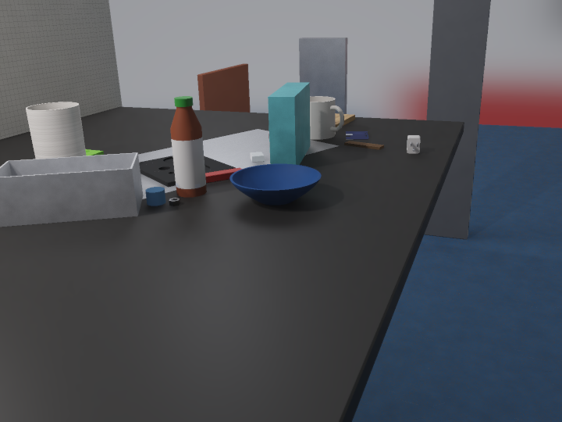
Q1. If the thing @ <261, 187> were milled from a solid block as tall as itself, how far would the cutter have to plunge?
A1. Roughly 1.4 inches

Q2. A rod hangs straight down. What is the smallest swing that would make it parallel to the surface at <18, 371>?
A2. Roughly 90°

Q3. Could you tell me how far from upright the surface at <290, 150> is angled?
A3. Roughly 0°

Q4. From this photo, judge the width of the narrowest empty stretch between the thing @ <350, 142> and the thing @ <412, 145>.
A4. Roughly 2.1 inches

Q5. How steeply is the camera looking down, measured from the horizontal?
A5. Roughly 20°

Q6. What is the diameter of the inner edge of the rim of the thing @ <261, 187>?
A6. Roughly 5.6 inches

